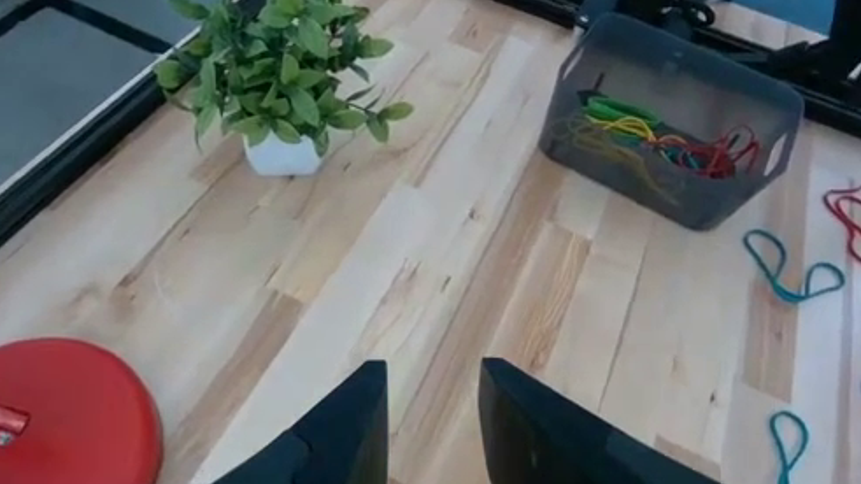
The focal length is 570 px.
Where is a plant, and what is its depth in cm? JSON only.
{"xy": [249, 76], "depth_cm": 38.5}
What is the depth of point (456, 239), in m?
0.477
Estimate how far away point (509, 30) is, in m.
0.650
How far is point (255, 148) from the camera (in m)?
0.459
